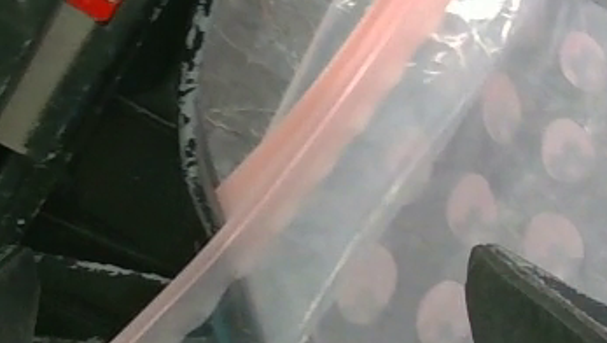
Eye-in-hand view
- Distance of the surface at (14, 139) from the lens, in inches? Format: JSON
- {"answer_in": 5.0}
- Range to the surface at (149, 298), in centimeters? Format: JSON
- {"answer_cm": 17.4}
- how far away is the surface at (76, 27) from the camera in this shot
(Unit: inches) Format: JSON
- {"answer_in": 4.7}
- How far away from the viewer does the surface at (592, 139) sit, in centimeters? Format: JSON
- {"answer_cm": 33.2}
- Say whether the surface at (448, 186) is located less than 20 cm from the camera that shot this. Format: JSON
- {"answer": false}
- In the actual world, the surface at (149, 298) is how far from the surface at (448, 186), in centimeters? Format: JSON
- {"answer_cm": 17.4}
